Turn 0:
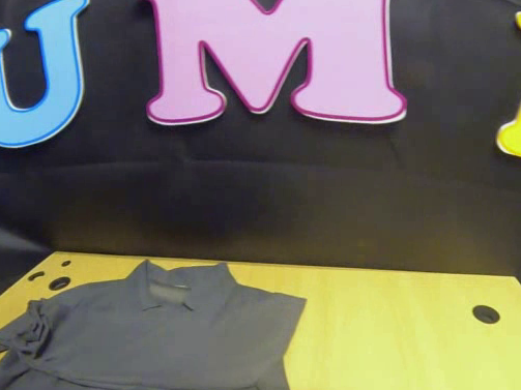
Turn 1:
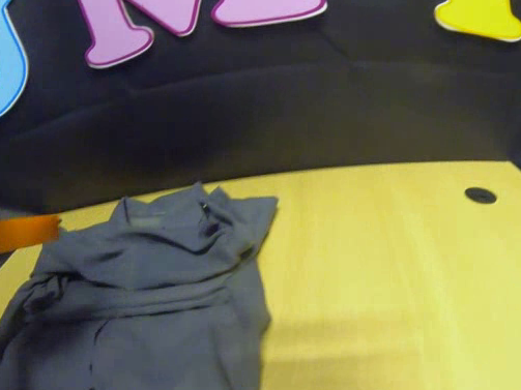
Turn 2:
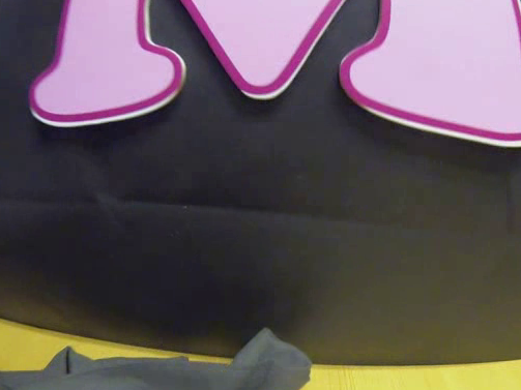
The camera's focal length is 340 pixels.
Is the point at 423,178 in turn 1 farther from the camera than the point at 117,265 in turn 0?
nope
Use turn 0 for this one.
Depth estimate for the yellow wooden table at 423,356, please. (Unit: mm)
about 381 mm
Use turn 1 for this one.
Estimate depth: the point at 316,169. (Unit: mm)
about 643 mm
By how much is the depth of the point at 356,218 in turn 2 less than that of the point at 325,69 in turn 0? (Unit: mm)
180 mm
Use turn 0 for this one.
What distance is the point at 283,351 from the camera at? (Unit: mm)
about 409 mm
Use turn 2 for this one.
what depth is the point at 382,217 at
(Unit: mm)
about 242 mm
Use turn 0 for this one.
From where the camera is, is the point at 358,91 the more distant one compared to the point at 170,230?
nope
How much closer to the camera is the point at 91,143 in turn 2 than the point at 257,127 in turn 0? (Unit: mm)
260 mm
